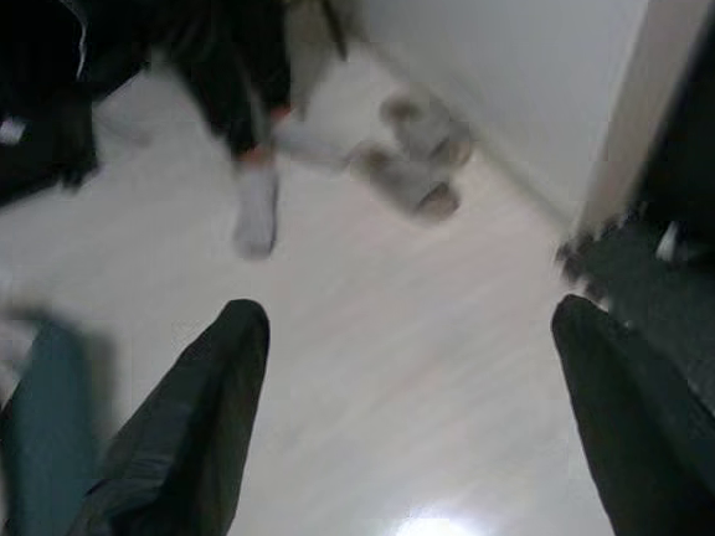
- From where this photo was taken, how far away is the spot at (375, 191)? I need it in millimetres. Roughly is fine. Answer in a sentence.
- From the viewpoint of this photo, the spot at (375, 191) is 1132 mm away.
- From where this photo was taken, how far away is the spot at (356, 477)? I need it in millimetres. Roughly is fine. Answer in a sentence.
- From the viewpoint of this photo, the spot at (356, 477) is 826 mm away.
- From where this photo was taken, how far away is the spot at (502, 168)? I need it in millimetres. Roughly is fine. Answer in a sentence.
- From the viewpoint of this photo, the spot at (502, 168) is 1051 mm away.
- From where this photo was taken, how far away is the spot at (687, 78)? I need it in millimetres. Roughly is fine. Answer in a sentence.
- From the viewpoint of this photo, the spot at (687, 78) is 698 mm away.
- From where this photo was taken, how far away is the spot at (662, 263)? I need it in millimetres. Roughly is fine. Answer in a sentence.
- From the viewpoint of this photo, the spot at (662, 263) is 871 mm away.
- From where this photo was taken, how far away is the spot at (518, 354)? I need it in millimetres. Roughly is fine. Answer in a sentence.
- From the viewpoint of this photo, the spot at (518, 354) is 865 mm away.
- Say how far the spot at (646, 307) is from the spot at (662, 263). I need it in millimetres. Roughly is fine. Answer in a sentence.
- The estimated distance from the spot at (662, 263) to the spot at (646, 307) is 92 mm.
